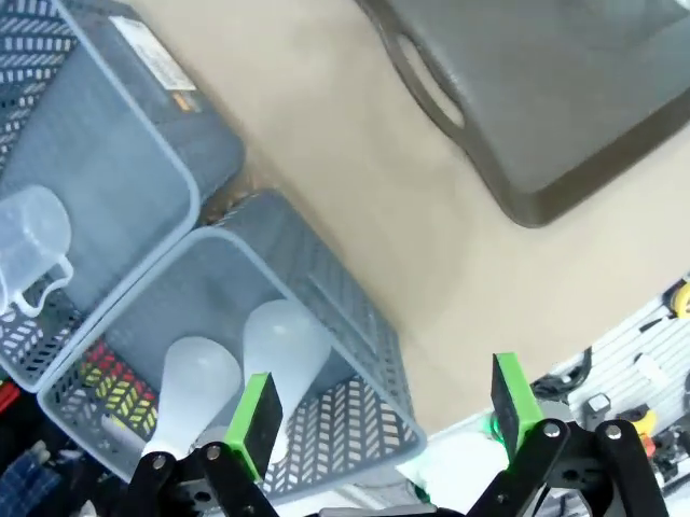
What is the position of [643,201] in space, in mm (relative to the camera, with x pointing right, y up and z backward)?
(289, 61, -302)

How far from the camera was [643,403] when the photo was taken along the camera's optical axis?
0.597 metres

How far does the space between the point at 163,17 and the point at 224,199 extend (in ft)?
0.562

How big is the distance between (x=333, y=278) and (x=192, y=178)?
142 mm

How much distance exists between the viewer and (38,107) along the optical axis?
0.277 m

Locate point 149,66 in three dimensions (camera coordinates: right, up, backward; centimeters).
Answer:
(-13.3, 13.3, -21.5)

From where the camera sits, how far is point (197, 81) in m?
0.280

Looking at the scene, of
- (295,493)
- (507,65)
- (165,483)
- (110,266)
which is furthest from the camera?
(110,266)

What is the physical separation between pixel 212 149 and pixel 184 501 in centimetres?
21.6

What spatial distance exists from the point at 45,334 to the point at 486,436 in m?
0.659

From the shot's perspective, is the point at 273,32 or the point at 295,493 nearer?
the point at 273,32

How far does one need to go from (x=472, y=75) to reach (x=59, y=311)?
0.470 m

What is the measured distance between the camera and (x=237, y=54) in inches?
10.62

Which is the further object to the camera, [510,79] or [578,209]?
[578,209]

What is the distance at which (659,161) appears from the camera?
28.3cm

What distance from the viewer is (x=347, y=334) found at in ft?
0.816

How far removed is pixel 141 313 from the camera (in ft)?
1.227

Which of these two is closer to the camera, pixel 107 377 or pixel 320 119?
pixel 320 119

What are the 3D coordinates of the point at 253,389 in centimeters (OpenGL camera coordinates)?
(-3.3, -4.4, -13.1)

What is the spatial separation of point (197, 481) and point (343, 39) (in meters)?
0.290

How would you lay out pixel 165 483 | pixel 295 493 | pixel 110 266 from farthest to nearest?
pixel 110 266, pixel 295 493, pixel 165 483

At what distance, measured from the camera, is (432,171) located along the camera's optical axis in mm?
306

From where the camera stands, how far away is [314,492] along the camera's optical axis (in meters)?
0.299
